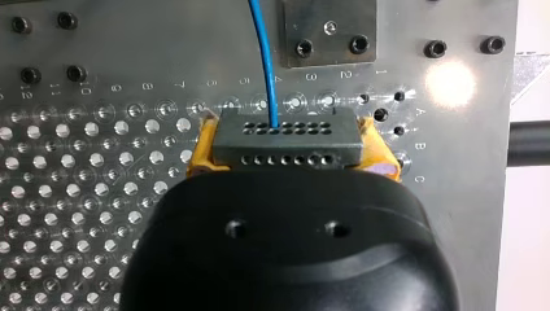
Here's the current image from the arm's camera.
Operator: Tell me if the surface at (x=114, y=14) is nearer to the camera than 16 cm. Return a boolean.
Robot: False
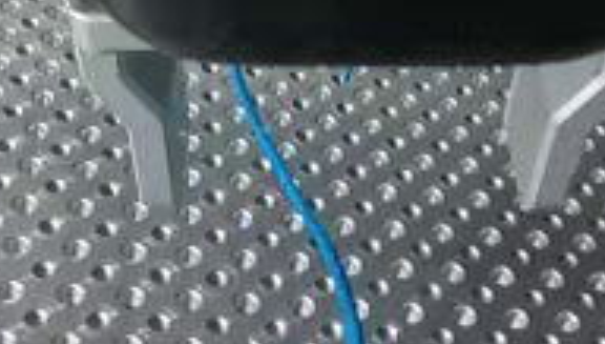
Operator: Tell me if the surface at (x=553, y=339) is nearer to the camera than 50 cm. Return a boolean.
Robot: True
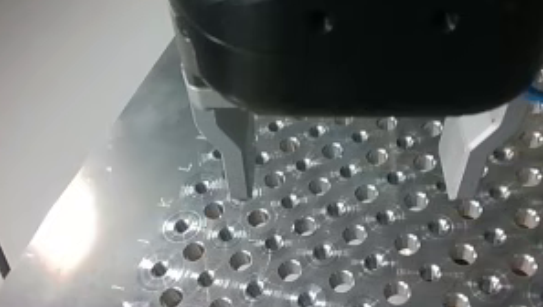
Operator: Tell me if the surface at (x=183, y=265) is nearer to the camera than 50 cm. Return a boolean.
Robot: True
